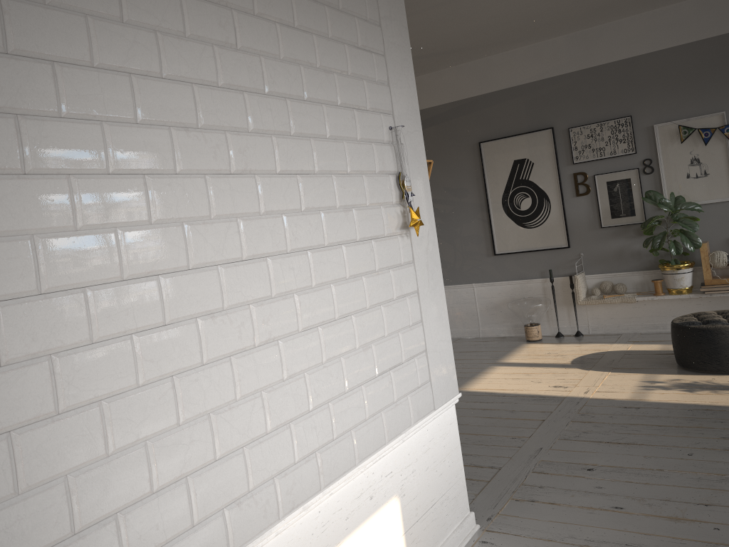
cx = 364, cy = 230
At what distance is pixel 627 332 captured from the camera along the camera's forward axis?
614 cm

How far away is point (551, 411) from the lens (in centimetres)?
414

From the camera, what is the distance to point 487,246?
22.6ft

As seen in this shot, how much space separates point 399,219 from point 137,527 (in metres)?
1.44

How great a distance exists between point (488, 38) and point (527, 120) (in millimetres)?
995

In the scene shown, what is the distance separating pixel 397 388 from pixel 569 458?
1.56m

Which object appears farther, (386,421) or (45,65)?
(386,421)

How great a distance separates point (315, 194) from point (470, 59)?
5.16 m

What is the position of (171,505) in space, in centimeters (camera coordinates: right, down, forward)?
(-44, 63, 144)

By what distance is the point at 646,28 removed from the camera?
5876 mm

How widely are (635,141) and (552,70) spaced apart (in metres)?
1.09

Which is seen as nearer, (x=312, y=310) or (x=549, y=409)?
(x=312, y=310)

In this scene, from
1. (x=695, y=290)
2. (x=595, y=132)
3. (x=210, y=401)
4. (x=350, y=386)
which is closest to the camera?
(x=210, y=401)

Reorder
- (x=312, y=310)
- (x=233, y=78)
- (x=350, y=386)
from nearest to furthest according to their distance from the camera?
1. (x=233, y=78)
2. (x=312, y=310)
3. (x=350, y=386)

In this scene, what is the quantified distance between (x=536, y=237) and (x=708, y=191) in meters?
1.63

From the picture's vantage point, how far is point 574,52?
6236mm

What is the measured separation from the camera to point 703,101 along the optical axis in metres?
5.67

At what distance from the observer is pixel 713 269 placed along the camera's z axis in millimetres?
5714

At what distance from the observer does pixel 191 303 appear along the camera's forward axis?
155 cm

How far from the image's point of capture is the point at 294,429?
182 centimetres

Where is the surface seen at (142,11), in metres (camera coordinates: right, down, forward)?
(-0.54, -0.53, 1.53)

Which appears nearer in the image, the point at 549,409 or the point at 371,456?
the point at 371,456

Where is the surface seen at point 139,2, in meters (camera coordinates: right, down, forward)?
(-0.54, -0.55, 1.53)
